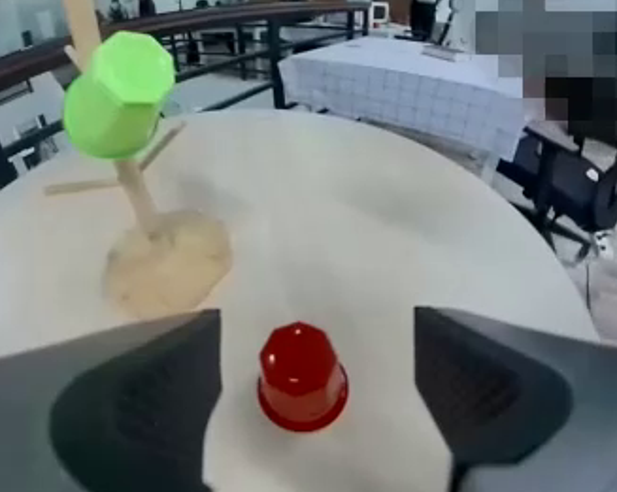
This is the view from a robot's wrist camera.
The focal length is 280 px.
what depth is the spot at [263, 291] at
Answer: 306mm
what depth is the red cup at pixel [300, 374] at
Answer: 176mm
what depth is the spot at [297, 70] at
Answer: 1086mm
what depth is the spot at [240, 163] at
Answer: 472mm
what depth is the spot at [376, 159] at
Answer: 468mm
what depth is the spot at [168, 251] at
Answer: 328mm
